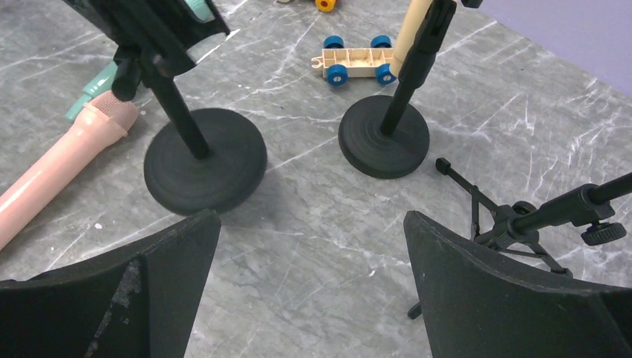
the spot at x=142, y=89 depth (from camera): 406 millimetres
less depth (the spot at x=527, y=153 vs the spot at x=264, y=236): the spot at x=264, y=236
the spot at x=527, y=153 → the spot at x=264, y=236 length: 338 millimetres
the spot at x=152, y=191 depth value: 293 millimetres
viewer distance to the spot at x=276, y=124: 397 millimetres
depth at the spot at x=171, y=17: 157 millimetres
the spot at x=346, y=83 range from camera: 428 millimetres
